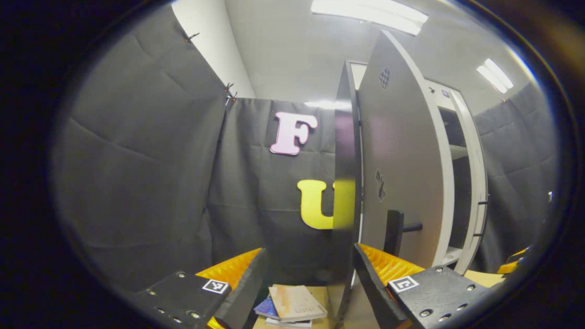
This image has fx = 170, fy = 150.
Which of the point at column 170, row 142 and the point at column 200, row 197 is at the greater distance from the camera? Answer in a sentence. The farther one is the point at column 200, row 197.
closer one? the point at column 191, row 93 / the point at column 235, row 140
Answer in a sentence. Pretty sure it's the point at column 191, row 93.
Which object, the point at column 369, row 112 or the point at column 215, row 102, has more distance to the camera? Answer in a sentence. The point at column 215, row 102 lies farther out.
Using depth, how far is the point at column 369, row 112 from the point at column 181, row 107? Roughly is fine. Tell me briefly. Straight line: 780 mm.
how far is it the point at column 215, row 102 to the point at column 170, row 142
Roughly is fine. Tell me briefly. Looks like 484 mm.
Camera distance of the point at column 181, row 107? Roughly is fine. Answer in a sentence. The depth is 612 mm.
